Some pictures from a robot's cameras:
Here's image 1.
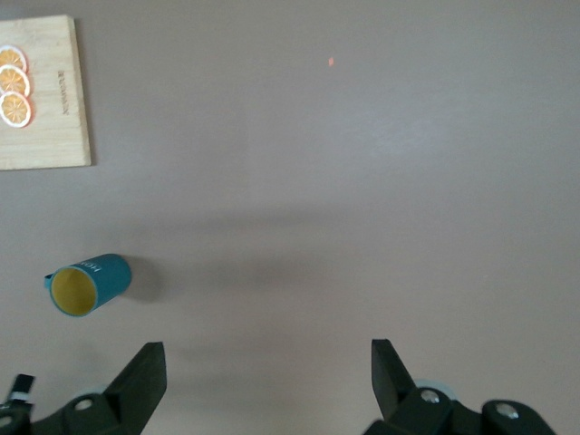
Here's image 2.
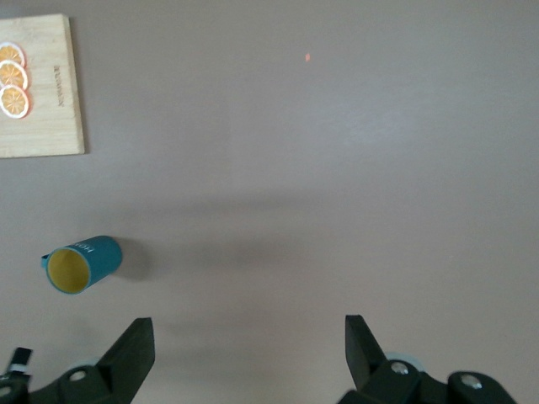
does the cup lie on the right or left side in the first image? Left
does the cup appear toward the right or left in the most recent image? Left
